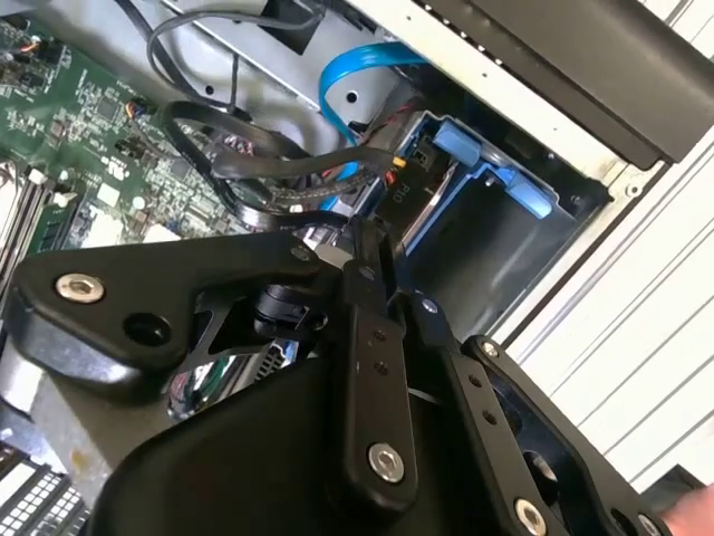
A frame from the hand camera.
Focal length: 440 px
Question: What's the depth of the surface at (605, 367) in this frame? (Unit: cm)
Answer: 35.0 centimeters

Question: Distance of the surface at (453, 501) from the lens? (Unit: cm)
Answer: 7.2 centimeters

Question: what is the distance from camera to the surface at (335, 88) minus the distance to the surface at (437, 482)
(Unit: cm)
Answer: 12.8 centimeters

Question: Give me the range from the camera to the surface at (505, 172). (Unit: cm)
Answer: 16.7 centimeters

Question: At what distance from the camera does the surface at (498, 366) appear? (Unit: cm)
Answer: 11.1 centimeters

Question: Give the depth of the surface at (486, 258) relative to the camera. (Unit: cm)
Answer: 21.5 centimeters

